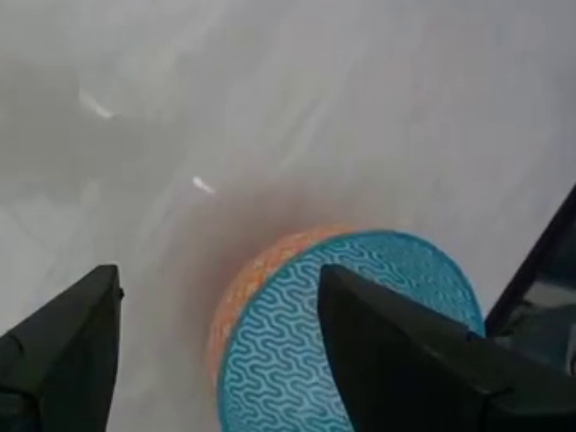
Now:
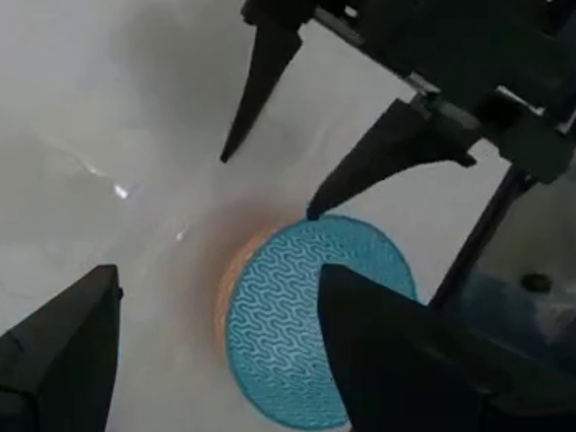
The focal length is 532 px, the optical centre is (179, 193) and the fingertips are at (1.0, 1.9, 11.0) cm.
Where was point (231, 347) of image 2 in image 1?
[229, 388]
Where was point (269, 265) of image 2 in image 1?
[283, 282]
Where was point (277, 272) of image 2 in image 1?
[293, 289]
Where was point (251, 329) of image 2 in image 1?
[257, 361]
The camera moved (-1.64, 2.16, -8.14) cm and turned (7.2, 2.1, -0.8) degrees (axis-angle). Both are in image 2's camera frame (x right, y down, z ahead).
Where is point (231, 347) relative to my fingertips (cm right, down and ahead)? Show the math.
Match in image 1: (229, 388)
Lens distortion: small
With the camera's turn undone = (229, 388) rotated by (-7.2, -2.1, 0.8) degrees = (208, 468)
Shift in y = 468 - 347 = 121 px
Pixels from centre = 468 - 193 = 275 px
Depth = (focal length * move down - pixels from centre * move ahead) / shift = (532 * 2.16 - 275 * (-8.14)) / 121 = (1149.12 - (-2238.5)) / 121 = 3387.62 / 121 = 28.0 cm
Right of the camera = (x - centre x) * depth / focal length = (231 - 179) * 28.0 / 532 = 2.7 cm
Down from the camera = (y - centre y) * depth / focal length = (347 - 193) * 28.0 / 532 = 8.1 cm
Offset = (right, down, depth) - fingertips = (2.7, 8.1, 28.0) - (1.0, 1.9, 11.0) = (1.7, 6.2, 17.0) cm
Between the fingers? no
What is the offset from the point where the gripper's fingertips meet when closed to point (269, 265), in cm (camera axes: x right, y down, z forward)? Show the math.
Match in image 1: (283, 282)
Lens distortion: small
With the camera's turn undone = (283, 282) rotated by (-7.2, -2.1, 0.8) degrees = (264, 353)
Shift in y = 353 - 265 = 88 px
Pixels from centre = 353 - 193 = 160 px
Depth = (focal length * move down - pixels from centre * move ahead) / shift = (532 * 2.16 - 160 * (-8.14)) / 88 = (1149.12 - (-1302.4)) / 88 = 2451.52 / 88 = 27.9 cm
Right of the camera = (x - centre x) * depth / focal length = (269 - 179) * 27.9 / 532 = 4.7 cm
Down from the camera = (y - centre y) * depth / focal length = (265 - 193) * 27.9 / 532 = 3.8 cm
Offset = (right, down, depth) - fingertips = (4.7, 3.8, 27.9) - (1.0, 1.9, 11.0) = (3.7, 1.9, 16.9) cm
Between the fingers? no
